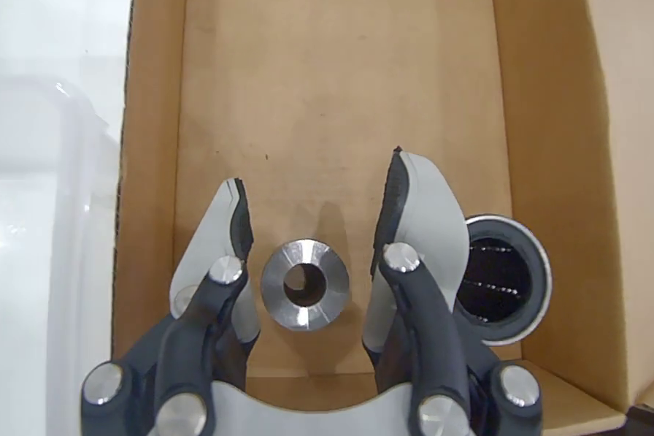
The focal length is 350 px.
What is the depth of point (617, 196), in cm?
15.4
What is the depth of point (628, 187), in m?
0.160
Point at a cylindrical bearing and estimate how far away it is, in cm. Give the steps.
Location: (306, 282)
Edge pixels: (272, 317), (336, 253)
Size in pixels = √((336 - 272)² + (317 - 253)²) = 91 px
Real size ≈ 3.8 cm
Depth = focal length × real size / size in pixels = 350 × 3.8 / 91 = 14.6 cm
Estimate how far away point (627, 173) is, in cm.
16.1
